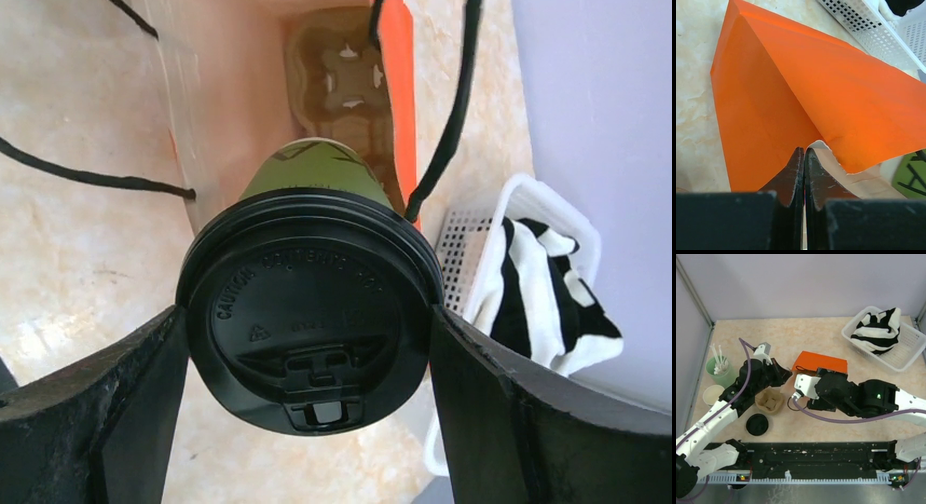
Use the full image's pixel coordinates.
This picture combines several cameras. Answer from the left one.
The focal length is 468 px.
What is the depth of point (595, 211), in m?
0.69
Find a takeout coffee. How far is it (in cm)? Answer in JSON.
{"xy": [311, 299], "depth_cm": 13.9}
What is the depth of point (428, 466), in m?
0.49
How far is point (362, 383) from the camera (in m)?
0.15
